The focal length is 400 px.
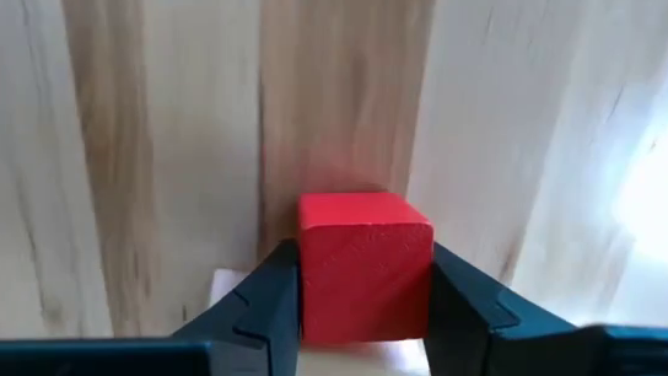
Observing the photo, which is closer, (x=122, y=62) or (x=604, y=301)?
(x=122, y=62)

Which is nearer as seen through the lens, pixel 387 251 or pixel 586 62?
pixel 387 251

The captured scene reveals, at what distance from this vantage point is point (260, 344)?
6.1cm

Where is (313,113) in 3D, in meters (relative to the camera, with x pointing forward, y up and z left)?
(0.107, 0.020, 0.006)

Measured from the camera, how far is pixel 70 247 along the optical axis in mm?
108

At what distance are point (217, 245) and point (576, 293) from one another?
130 millimetres

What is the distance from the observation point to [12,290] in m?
0.11

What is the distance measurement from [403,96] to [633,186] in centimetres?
8.8

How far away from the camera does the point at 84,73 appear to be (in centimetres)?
9.3

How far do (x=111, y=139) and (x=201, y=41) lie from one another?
0.03m

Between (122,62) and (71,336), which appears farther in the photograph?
(71,336)

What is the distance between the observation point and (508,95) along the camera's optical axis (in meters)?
0.12

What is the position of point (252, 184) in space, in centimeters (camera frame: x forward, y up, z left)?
(11.1, 0.1, 2.3)

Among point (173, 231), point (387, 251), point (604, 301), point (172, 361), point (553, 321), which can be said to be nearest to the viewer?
point (172, 361)

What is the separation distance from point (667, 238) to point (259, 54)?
15.5cm

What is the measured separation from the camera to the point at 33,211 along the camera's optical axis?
10.3 cm

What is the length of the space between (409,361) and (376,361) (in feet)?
0.04

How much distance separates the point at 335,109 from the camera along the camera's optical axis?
107 millimetres

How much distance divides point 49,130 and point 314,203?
0.07 metres

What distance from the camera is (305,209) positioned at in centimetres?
10.0

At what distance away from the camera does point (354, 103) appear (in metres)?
0.11

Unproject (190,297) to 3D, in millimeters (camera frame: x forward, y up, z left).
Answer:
(121, -34, 44)

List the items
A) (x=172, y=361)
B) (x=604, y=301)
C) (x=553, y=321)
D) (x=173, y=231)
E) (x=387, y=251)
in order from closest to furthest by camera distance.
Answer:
1. (x=172, y=361)
2. (x=553, y=321)
3. (x=387, y=251)
4. (x=173, y=231)
5. (x=604, y=301)
